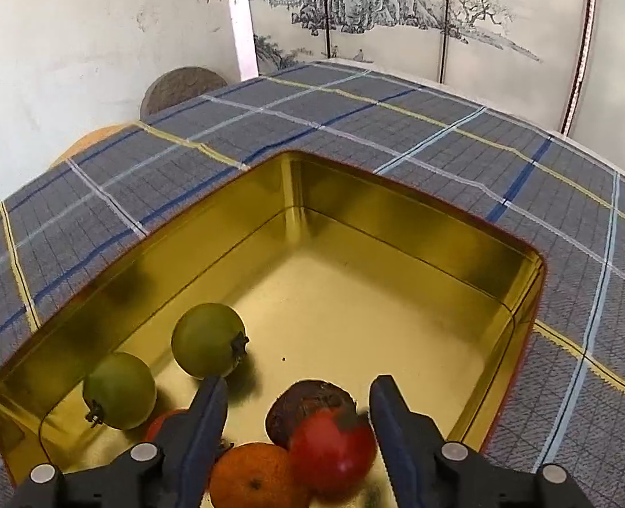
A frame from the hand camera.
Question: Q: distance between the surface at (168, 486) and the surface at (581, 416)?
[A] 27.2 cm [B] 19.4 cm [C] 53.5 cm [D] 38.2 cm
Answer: [B] 19.4 cm

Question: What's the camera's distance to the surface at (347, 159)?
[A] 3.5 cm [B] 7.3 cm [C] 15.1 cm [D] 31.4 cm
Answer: [D] 31.4 cm

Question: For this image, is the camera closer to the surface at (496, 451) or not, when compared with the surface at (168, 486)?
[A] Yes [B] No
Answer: [B] No

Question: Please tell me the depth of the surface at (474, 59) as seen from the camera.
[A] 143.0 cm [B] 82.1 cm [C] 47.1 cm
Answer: [B] 82.1 cm

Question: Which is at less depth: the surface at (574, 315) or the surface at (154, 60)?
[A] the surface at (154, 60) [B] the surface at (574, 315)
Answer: [B] the surface at (574, 315)

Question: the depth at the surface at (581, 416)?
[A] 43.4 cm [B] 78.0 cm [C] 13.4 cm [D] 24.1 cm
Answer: [C] 13.4 cm

